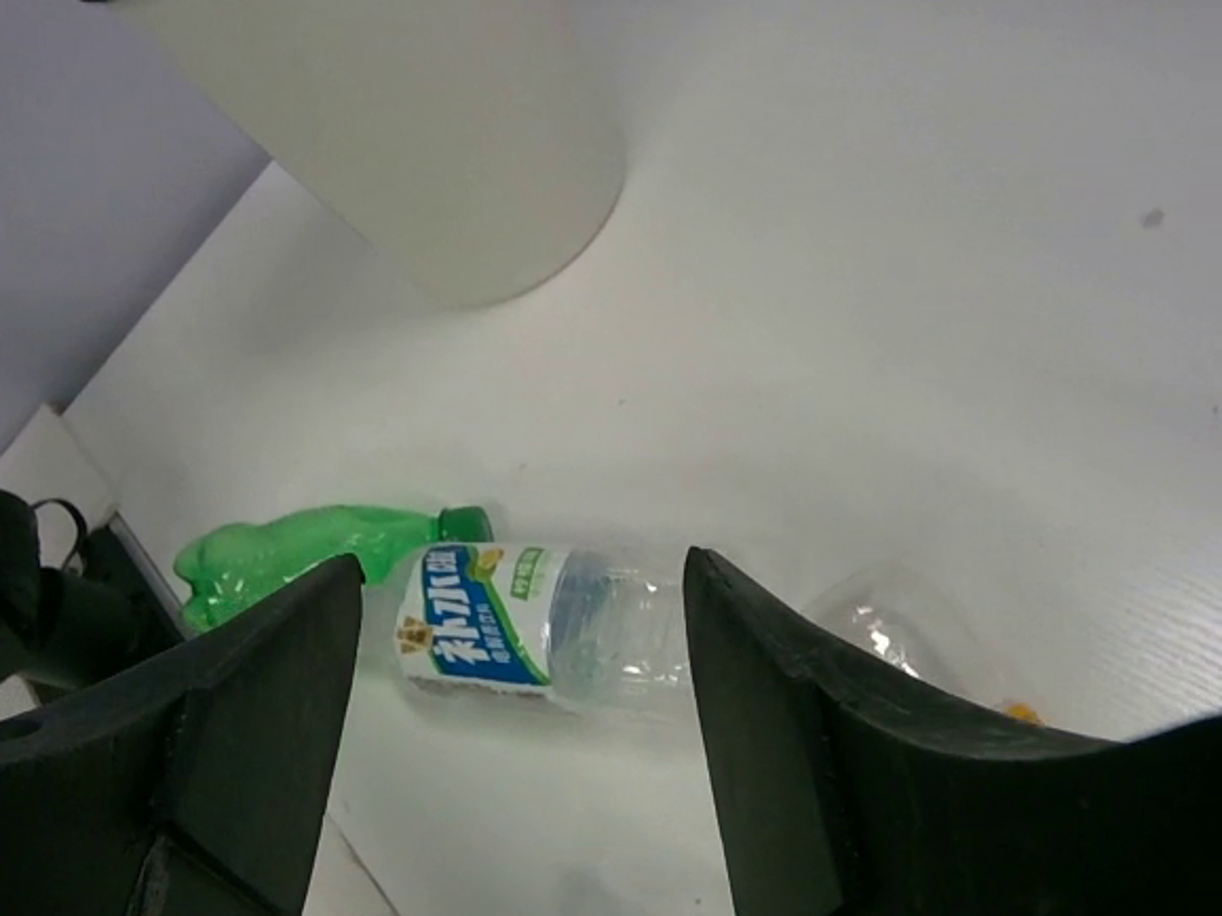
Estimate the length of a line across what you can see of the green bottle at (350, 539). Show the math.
Real size ≈ 14.7 cm
Endpoints: (190, 585), (467, 507)
Size in pixels = sqrt((467 - 190)^2 + (585 - 507)^2) = 288 px
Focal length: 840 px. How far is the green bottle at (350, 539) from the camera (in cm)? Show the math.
Depth = focal length * real size / size in pixels = 840 * 14.7 / 288 = 42.9 cm
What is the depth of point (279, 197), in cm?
66.8
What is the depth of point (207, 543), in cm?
42.4
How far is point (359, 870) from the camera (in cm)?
36.7
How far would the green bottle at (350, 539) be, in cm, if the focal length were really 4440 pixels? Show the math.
Depth = focal length * real size / size in pixels = 4440 * 14.7 / 288 = 226.6 cm
